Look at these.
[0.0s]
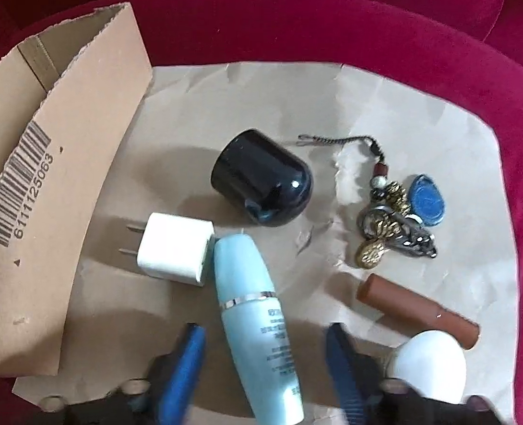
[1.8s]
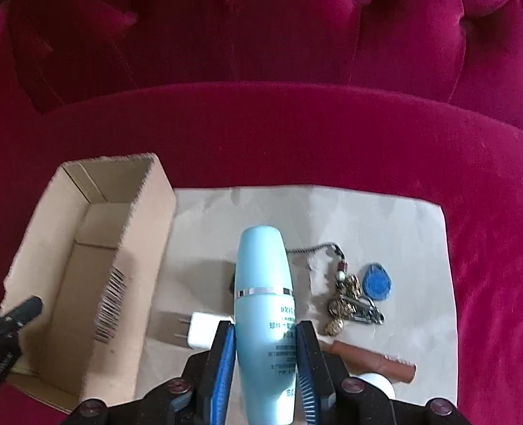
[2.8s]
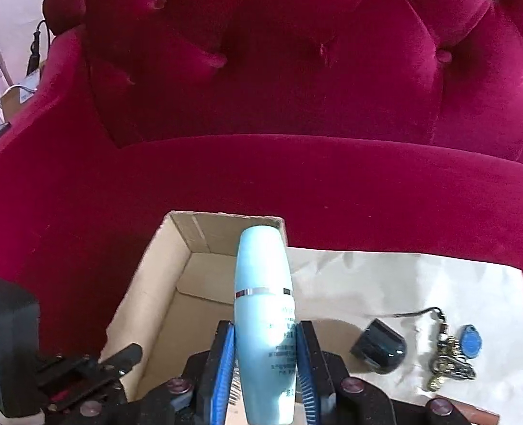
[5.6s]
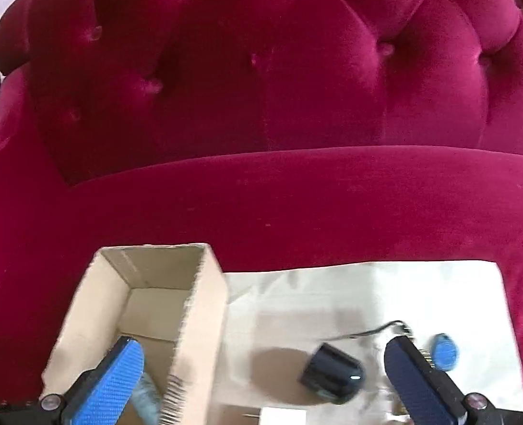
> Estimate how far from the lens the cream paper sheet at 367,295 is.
229 millimeters
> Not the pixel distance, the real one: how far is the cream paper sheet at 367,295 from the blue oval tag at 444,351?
84 millimeters
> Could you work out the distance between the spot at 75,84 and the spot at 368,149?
511 millimeters
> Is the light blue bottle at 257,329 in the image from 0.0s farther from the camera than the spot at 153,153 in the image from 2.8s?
no
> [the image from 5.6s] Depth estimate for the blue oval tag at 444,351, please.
186 millimeters
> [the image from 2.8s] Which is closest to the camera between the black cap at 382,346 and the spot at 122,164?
the black cap at 382,346
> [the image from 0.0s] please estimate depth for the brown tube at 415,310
124 millimeters
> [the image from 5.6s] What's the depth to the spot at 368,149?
400 millimeters
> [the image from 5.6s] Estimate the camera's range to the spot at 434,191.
317 millimeters
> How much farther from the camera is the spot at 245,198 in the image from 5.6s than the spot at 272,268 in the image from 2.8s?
249 millimeters
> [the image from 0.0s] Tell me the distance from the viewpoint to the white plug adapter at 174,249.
122 millimeters
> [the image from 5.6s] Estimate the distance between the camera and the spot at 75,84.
426 millimeters
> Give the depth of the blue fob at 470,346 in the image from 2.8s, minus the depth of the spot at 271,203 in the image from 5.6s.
-147 millimeters
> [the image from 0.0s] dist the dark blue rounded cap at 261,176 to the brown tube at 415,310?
96 millimeters
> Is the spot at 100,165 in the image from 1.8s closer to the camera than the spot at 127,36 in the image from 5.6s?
yes
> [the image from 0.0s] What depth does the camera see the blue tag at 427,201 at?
156 millimeters
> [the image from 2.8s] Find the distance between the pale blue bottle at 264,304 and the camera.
106 millimeters
